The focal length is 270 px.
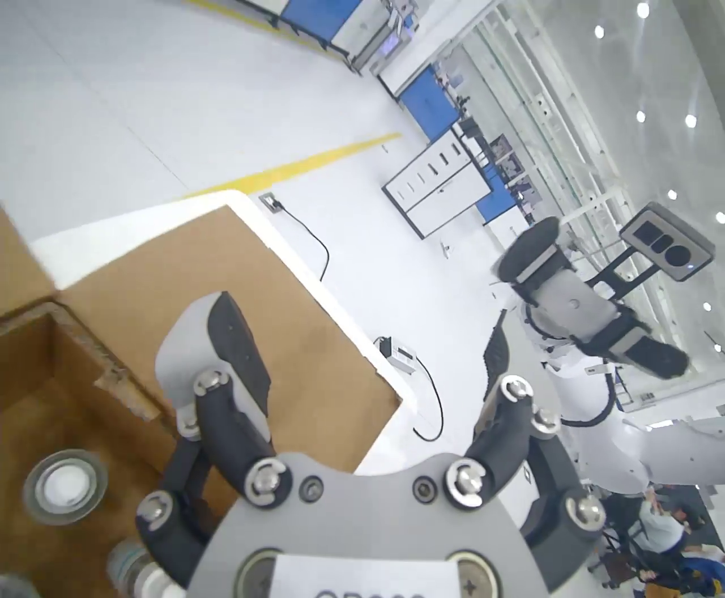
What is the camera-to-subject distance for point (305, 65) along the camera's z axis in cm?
271.0

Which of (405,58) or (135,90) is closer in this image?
(135,90)

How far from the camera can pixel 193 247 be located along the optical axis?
175 millimetres

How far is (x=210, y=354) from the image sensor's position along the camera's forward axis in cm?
8.5

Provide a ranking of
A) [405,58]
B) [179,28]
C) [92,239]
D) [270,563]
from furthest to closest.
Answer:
[405,58], [179,28], [92,239], [270,563]

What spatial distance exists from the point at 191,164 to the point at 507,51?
5.694m

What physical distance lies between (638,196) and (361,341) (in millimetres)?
6532

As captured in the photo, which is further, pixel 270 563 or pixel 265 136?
pixel 265 136

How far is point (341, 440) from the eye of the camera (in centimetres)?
20.9

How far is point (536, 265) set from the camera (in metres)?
0.216

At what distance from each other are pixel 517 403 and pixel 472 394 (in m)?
2.383

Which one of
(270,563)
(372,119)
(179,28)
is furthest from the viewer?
(372,119)

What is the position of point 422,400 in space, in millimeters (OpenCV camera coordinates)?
(353, 639, 1713)

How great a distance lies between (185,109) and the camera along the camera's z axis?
131.3 cm

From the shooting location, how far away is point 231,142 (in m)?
1.450

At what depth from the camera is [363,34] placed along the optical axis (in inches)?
141.05

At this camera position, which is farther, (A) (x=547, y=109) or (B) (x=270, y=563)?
(A) (x=547, y=109)

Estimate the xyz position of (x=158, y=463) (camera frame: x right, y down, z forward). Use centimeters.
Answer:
(-18.7, 14.7, 23.0)

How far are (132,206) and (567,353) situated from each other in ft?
4.336

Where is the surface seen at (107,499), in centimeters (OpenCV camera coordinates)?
(-22.5, 17.3, 21.3)

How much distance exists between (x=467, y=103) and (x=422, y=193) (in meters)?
3.496

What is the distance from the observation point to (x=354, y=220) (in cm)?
205.8

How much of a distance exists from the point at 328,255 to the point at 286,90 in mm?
1642
